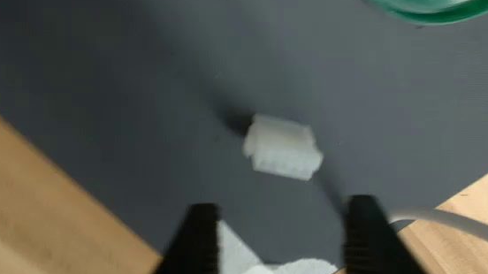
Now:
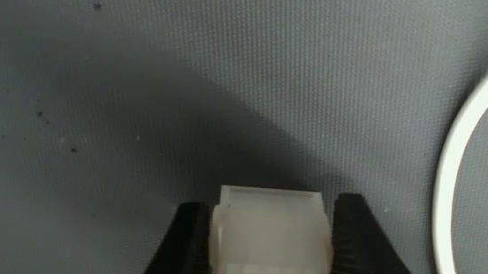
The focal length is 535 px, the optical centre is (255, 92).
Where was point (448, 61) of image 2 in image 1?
[394, 63]
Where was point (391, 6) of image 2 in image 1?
[374, 29]
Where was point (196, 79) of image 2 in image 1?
[263, 48]
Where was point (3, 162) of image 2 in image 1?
[131, 78]
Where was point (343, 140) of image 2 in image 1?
[331, 98]
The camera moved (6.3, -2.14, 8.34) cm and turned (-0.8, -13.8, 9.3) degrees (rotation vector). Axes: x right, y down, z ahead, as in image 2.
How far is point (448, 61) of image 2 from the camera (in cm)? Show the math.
In image 1: (394, 63)
Lens distortion: small
With the camera's turn undone = (394, 63) rotated by (0.8, 13.8, -9.3) degrees = (535, 17)
Disparity in x = 535 - 448 = 87 px
Pixels from centre = 535 - 255 = 280 px
Depth = (focal length * move right - pixels from centre * move ahead) / disparity = (535 * 6.3 - 280 * 8.34) / 87 = (3370.5 - 2335.2) / 87 = 1035.3 / 87 = 11.9 cm
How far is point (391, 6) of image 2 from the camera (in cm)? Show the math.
In image 1: (374, 29)
Lens distortion: small
With the camera's turn undone = (374, 29) rotated by (0.8, 13.8, -9.3) degrees = (506, -16)
Disparity in x = 506 - 391 = 115 px
Pixels from centre = 506 - 255 = 251 px
Depth = (focal length * move right - pixels from centre * move ahead) / disparity = (535 * 6.3 - 251 * 8.34) / 115 = (3370.5 - 2093.34) / 115 = 1277.16 / 115 = 11.1 cm
